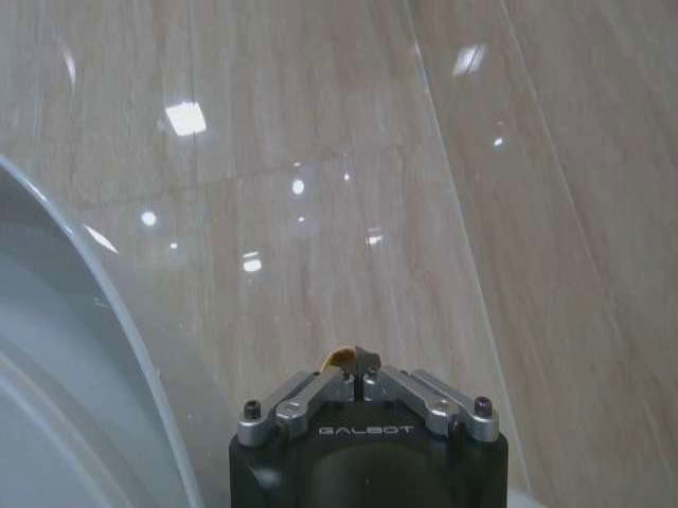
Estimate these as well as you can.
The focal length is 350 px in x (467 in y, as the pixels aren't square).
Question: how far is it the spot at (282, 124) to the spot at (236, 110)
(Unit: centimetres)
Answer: 9.5 centimetres

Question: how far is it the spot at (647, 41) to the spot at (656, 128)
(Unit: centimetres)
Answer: 6.0 centimetres

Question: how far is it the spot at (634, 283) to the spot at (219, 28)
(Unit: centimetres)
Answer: 77.7 centimetres

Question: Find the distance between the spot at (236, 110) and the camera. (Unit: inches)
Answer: 26.6 inches

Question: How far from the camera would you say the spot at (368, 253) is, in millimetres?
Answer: 597 millimetres

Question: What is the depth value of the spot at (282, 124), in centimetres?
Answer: 67.0 centimetres

